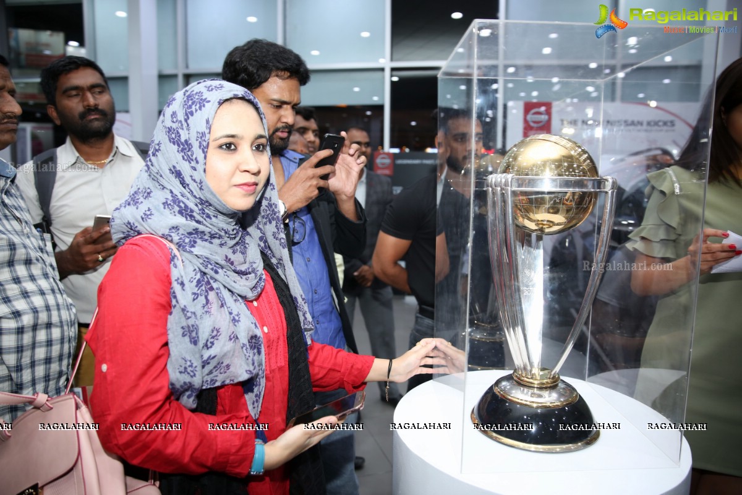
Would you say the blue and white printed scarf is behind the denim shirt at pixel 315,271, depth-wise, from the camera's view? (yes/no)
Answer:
No
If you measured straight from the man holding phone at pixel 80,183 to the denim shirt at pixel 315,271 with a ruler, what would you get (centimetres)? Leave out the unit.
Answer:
74.3
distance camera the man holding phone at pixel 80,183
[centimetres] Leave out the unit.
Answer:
156.4
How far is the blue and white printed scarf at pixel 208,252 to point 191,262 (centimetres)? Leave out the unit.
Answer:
3.4
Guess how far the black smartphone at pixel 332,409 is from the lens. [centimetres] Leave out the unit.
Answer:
94.9
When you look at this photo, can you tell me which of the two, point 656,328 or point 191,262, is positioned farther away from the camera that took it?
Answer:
point 656,328
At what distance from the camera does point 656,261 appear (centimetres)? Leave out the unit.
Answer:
103.3
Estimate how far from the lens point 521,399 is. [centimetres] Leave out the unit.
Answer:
96.4
